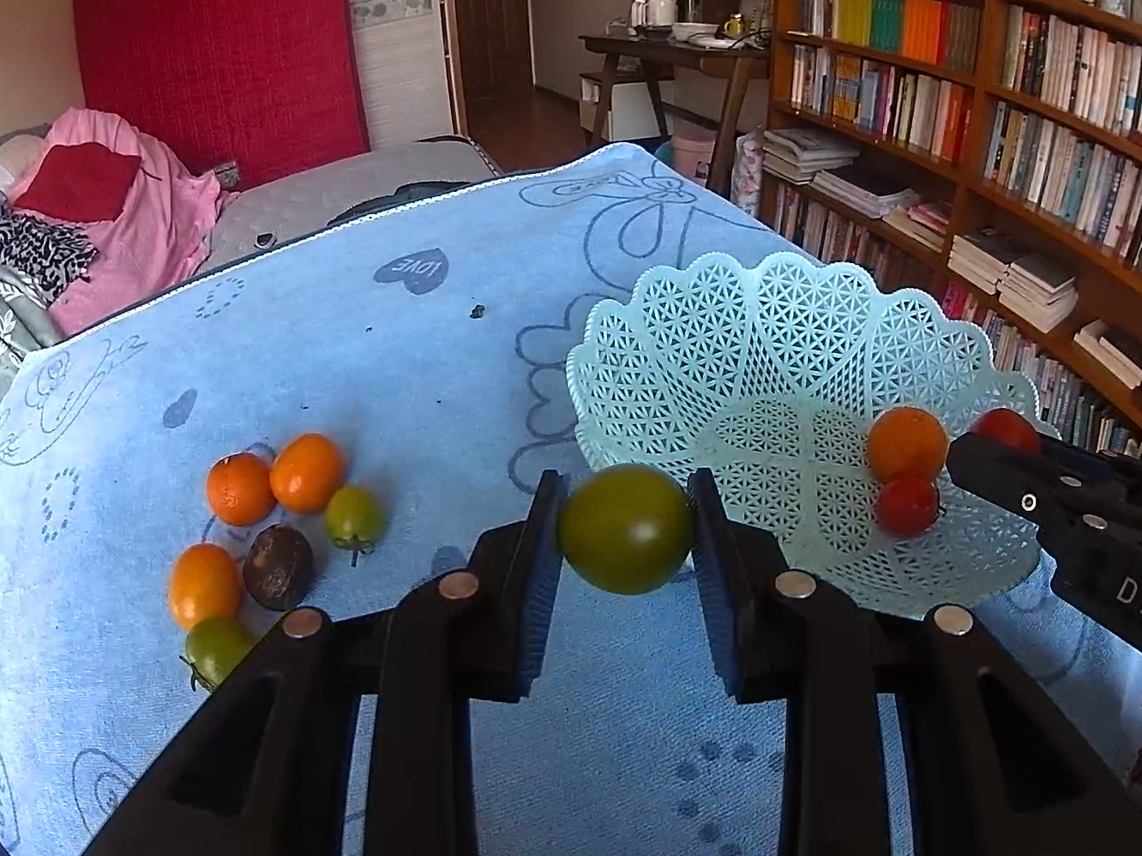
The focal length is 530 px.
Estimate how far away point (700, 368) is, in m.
0.27
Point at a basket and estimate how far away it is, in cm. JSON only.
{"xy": [758, 374], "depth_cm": 27.7}
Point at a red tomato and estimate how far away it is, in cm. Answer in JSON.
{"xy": [905, 505], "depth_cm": 18.9}
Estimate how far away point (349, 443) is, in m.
0.25
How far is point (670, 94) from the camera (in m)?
2.65
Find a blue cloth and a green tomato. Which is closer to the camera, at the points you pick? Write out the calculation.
Blue cloth: pixel (624, 781), depth ≈ 13.5 cm
Green tomato: pixel (629, 521), depth ≈ 10.1 cm
Compare the depths: 10.1 < 13.5
Closer: green tomato
